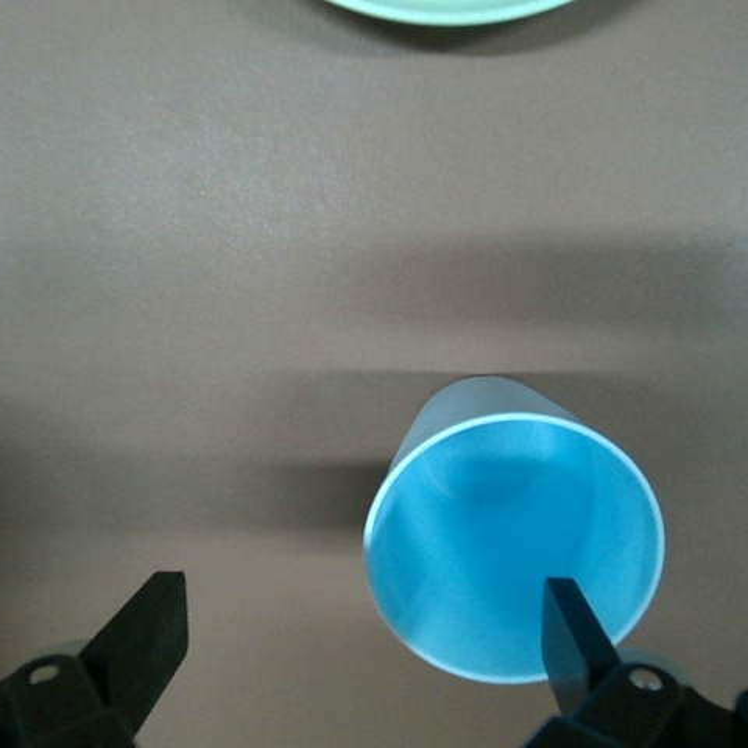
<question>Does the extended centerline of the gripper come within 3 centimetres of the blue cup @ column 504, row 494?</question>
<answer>No</answer>
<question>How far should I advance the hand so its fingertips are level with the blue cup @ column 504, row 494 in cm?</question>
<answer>About 7.4 centimetres along the axis.</answer>
